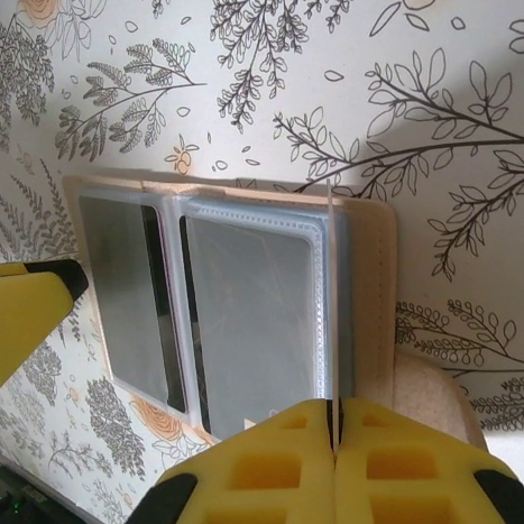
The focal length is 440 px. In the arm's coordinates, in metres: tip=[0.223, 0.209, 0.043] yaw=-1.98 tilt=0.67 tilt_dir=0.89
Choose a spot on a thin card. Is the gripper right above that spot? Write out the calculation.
Thin card: at (332, 301)
Where the gripper would land: (400, 363)
Offset right in the picture: about -0.014 m
Offset up in the picture: about 0.019 m
Picture right, in the arm's axes = (cos(yaw), sin(yaw)) = (cos(-1.98), sin(-1.98)) = (-0.398, -0.917)
Picture up, in the arm's axes = (-sin(yaw), cos(yaw)) = (0.917, -0.398)
Move = offset right * picture right + offset up * picture up = -0.014 * (-0.398, -0.917) + 0.019 * (0.917, -0.398) = (0.023, 0.005) m
New position = tip + move = (0.223, 0.209) + (0.023, 0.005) = (0.246, 0.214) m
Distance to move = sqrt(0.023^2 + 0.005^2) = 0.024 m
Lined up (within 0.02 m)? 0.024 >= 0.02, so no
